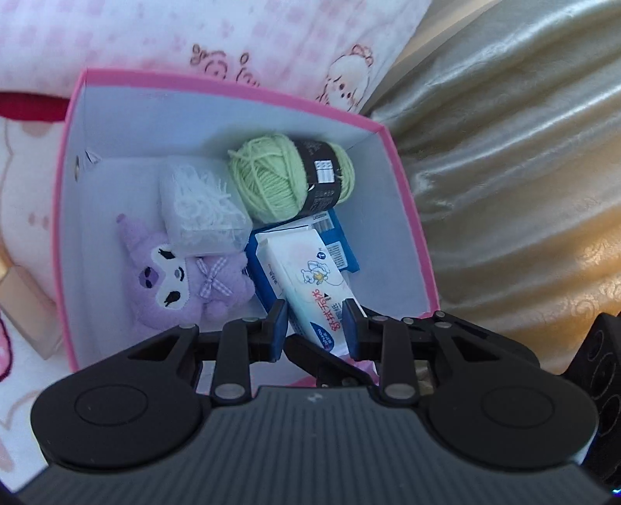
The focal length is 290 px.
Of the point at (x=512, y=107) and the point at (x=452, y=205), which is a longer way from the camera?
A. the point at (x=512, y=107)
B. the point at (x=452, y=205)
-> B
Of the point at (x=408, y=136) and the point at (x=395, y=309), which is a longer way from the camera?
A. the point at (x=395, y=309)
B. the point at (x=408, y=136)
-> B
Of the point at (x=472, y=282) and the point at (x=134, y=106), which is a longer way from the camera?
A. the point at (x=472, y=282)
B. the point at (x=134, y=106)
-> A
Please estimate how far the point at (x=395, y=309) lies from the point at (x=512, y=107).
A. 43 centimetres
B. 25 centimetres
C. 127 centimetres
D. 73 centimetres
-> A
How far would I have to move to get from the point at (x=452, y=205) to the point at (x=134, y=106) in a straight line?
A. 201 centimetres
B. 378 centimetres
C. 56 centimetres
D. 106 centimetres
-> C
